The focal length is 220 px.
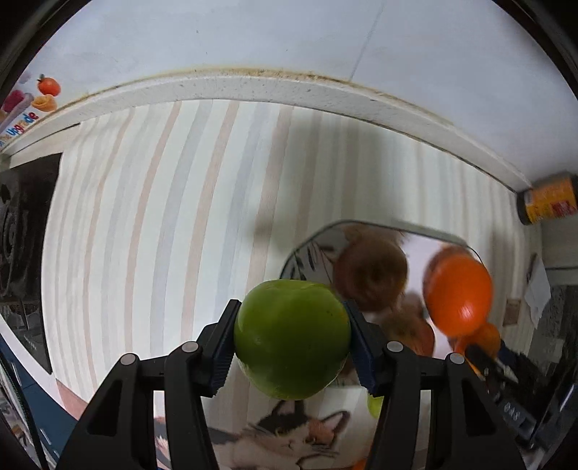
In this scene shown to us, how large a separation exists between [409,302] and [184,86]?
0.36 metres

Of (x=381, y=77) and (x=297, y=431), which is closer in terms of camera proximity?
(x=381, y=77)

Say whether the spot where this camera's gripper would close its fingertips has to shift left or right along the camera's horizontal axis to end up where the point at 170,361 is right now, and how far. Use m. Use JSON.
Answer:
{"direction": "left", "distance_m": 0.042}

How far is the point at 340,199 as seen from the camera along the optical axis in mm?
220

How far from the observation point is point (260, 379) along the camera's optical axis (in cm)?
7.9

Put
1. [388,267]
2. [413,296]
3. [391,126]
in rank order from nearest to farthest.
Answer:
[388,267]
[413,296]
[391,126]

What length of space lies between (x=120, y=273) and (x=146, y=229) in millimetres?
62

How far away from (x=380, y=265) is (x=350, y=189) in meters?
0.10

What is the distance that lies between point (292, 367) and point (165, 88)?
30.5cm

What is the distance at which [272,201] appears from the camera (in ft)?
0.70

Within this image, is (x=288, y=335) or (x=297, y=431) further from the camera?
(x=297, y=431)

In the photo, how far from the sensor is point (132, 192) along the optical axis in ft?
0.67

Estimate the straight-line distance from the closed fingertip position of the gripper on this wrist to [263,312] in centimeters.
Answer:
5.0

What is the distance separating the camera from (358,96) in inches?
7.63

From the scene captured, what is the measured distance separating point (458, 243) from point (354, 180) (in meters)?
0.17

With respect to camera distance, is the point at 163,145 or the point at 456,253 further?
the point at 163,145

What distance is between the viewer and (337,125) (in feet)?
0.75

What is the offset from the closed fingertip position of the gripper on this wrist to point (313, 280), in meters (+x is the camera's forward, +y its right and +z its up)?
(0.069, 0.021, 0.003)

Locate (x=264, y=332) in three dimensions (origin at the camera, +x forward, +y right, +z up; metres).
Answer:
(0.078, -0.010, -0.032)

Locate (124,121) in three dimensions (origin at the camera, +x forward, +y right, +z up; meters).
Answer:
(0.208, -0.232, 0.174)

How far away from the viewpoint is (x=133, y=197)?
0.20m

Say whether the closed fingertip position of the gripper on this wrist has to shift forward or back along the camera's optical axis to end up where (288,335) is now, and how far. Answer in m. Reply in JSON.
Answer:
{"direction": "back", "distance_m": 0.054}

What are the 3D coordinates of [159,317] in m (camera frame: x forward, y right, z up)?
(0.196, -0.138, -0.076)

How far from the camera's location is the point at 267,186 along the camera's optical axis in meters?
0.21

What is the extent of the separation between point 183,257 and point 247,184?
97mm

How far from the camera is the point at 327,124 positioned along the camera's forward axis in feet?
0.74

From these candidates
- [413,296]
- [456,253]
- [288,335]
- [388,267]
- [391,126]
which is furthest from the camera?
[391,126]
